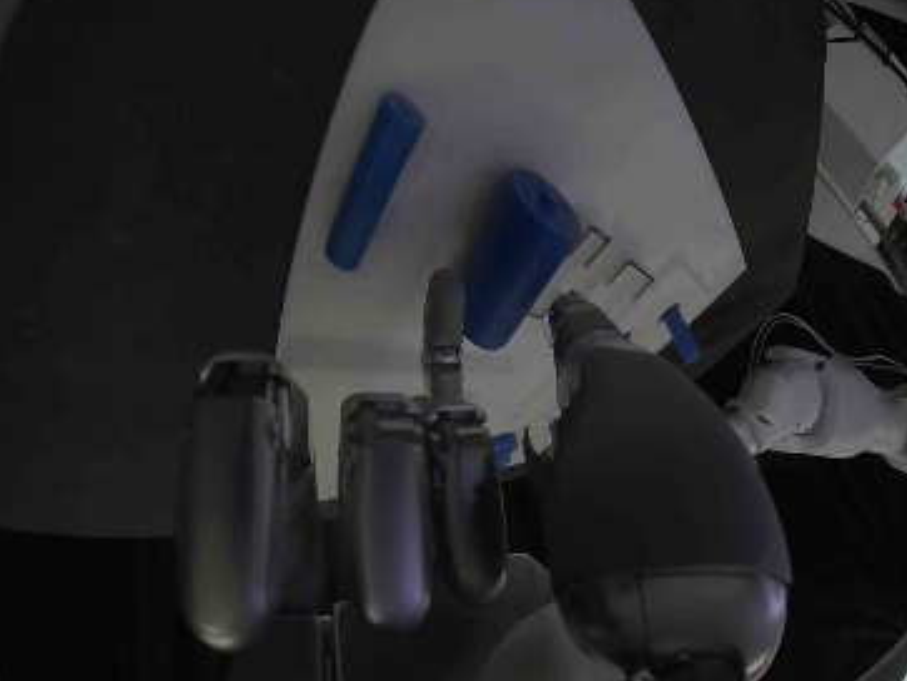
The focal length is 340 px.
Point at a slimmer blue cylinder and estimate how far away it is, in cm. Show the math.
Position in the image: (374, 179)
Edges: (332, 263), (407, 102)
Span in pixels = √((407 - 332)² + (263 - 102)²) = 178 px
Real span ≈ 4.7 cm
Depth = focal length × real span / span in pixels = 340 × 4.7 / 178 = 9.0 cm
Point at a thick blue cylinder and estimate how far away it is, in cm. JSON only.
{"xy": [514, 259], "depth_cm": 11.4}
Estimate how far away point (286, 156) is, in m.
0.082
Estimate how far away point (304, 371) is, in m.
0.149
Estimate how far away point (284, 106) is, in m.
0.072
